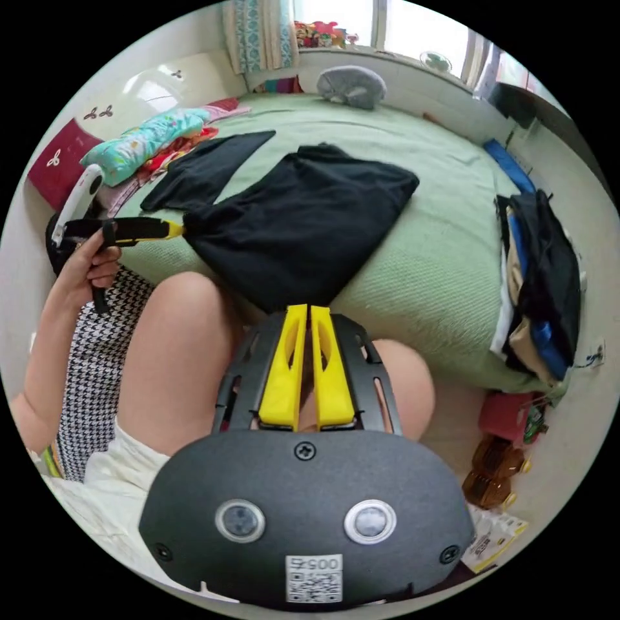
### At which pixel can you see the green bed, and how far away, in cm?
<425, 259>, 24.6 centimetres

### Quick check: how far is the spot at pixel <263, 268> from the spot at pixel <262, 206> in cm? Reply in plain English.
The segment joining the spot at pixel <263, 268> and the spot at pixel <262, 206> has a length of 12.7 centimetres.

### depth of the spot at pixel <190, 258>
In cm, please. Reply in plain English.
The camera is separated from the spot at pixel <190, 258> by 28.8 centimetres.

